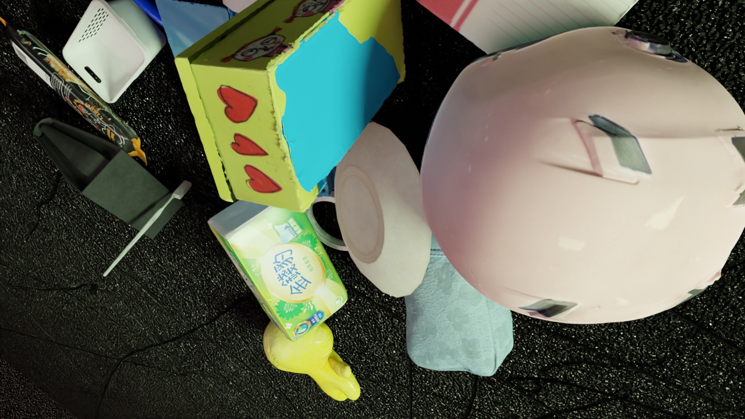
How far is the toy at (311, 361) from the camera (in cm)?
87.8
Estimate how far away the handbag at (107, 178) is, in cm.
76.1
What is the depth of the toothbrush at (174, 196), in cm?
73.2
